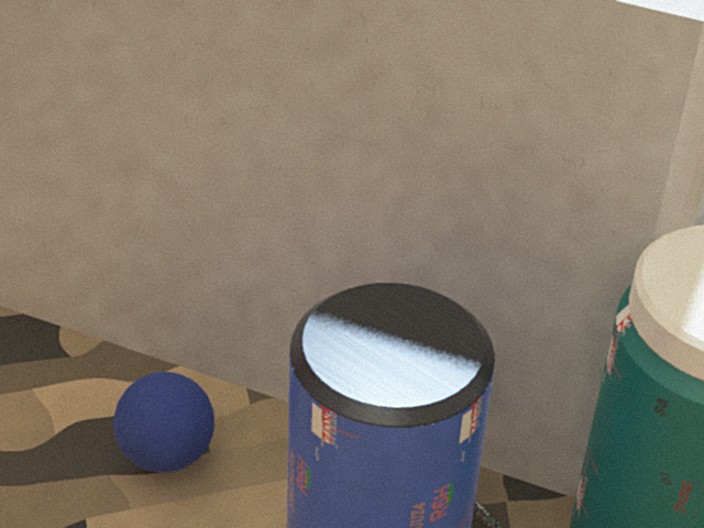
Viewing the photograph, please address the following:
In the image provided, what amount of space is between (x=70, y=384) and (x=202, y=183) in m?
0.119

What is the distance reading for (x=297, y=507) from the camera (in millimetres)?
465

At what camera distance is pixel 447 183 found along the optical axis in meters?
0.480

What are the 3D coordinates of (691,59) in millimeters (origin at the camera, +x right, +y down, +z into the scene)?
(104, -62, 415)

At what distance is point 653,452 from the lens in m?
0.438

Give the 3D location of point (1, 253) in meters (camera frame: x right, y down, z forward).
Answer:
(-0.153, -0.005, 0.600)

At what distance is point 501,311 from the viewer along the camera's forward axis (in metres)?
0.506

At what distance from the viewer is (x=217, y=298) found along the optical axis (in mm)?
563

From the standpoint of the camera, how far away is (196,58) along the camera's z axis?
1.614 ft

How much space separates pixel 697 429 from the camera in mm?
422

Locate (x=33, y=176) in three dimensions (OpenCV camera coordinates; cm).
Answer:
(-13.0, -3.6, 56.3)

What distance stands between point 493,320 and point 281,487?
11.2cm

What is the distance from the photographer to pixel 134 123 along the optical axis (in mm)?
523

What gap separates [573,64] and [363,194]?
0.101m

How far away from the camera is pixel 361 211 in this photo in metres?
0.504

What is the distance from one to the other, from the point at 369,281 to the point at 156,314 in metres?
0.109
